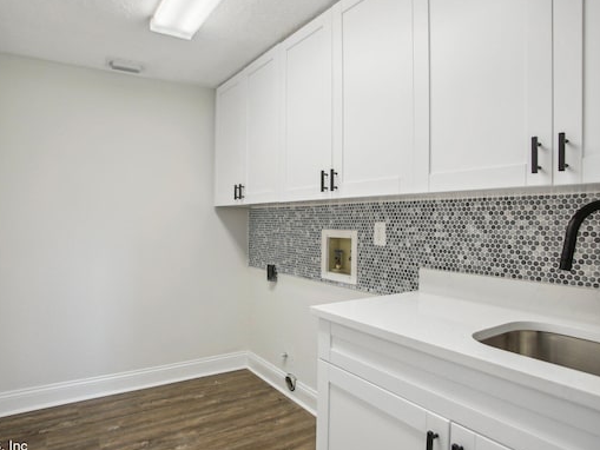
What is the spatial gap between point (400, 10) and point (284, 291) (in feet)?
6.62

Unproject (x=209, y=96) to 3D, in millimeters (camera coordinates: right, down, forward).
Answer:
(-788, -1117, 3270)

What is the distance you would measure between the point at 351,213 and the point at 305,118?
2.09 ft

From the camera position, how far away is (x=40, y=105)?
2.59 meters

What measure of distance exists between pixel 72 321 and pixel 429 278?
2.45 metres

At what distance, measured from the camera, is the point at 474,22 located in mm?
1345

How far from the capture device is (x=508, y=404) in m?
0.95

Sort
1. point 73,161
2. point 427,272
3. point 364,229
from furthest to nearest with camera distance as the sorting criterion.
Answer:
point 73,161 → point 364,229 → point 427,272

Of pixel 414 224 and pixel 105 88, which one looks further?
pixel 105 88

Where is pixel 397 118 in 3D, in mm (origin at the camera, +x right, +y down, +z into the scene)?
(403, -444, 1625)

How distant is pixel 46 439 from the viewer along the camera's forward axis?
2199 millimetres

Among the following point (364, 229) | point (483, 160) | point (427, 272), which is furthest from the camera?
point (364, 229)

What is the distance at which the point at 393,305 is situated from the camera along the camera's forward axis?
1.58 m

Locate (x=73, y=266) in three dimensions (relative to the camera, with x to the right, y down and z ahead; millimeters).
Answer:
(-1653, 305, 2718)

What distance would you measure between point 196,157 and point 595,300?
2768mm

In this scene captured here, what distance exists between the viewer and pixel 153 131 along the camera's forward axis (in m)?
3.01

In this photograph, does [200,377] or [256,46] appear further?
[200,377]

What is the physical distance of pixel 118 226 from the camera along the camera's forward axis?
2.88 meters

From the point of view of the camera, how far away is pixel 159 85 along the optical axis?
3035 mm

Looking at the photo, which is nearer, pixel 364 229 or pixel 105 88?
pixel 364 229

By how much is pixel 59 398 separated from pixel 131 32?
2.51m

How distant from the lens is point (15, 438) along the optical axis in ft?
7.20

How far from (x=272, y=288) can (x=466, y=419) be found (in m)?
2.19
